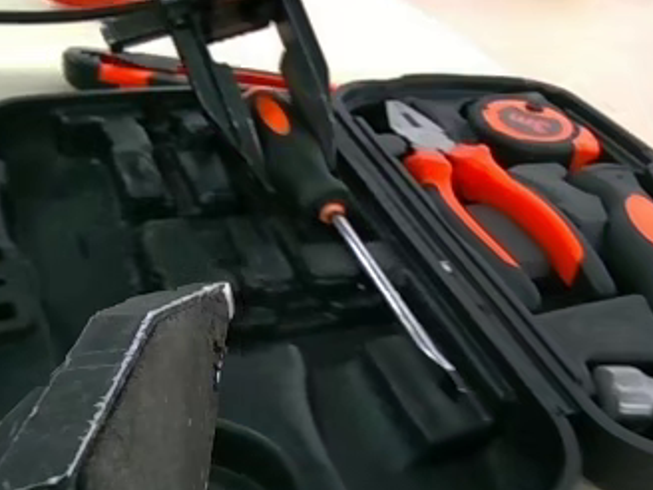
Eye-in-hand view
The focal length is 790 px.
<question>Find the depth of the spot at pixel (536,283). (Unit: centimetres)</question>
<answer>Its depth is about 29.0 cm.</answer>
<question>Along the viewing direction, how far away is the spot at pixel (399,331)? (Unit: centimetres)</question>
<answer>The depth is 25.8 cm.</answer>
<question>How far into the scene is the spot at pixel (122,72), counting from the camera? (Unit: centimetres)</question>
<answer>Looks like 39.3 cm.</answer>
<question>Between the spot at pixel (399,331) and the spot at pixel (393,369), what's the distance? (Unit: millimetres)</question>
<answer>Around 24 mm.</answer>
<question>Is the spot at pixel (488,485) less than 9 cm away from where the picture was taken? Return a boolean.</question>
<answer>False</answer>
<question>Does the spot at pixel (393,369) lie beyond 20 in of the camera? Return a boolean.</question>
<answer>False</answer>
